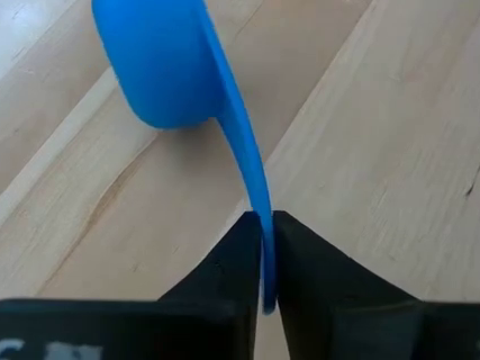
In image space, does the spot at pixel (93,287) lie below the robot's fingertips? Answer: Yes.
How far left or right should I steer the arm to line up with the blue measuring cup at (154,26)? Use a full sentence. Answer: The sideways correction needed to align the end effector with the blue measuring cup at (154,26) is 3.6 cm left.
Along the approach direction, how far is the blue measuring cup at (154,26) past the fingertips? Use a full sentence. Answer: The remaining forward travel before the fingers are even with the blue measuring cup at (154,26) is 3.9 cm.
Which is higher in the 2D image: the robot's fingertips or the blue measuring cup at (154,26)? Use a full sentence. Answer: In the 2D image, the blue measuring cup at (154,26) appears higher than the robot's fingertips.
